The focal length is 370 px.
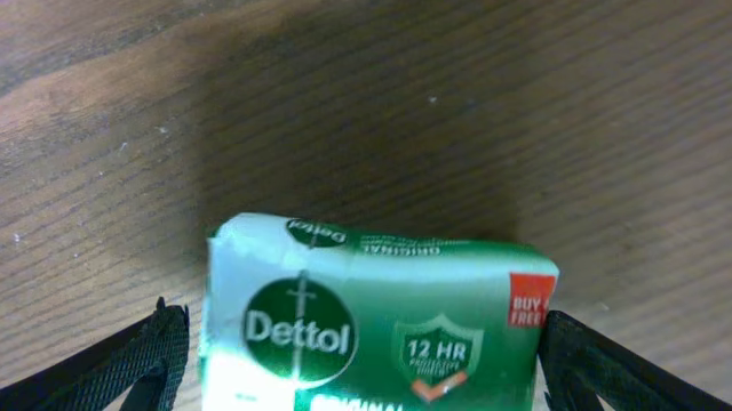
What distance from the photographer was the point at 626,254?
113mm

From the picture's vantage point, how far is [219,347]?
0.294 ft

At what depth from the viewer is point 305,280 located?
8.6 centimetres

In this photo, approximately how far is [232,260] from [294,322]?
21 millimetres

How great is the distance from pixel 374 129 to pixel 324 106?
16 mm

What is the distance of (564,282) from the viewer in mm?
115

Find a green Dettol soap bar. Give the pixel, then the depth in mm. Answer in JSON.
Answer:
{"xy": [378, 320], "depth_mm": 87}

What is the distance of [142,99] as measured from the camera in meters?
0.112

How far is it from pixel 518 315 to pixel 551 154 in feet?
0.165

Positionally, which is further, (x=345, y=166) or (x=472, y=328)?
(x=345, y=166)

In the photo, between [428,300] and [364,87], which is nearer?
[428,300]

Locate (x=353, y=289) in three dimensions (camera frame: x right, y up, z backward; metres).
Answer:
(-0.002, -0.020, -0.086)

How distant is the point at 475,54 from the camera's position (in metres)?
0.106

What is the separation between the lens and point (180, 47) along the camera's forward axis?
109mm

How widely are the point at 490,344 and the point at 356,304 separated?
33 mm

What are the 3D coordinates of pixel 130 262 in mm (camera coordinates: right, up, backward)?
(-75, -19, -119)

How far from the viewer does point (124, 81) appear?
11.1cm
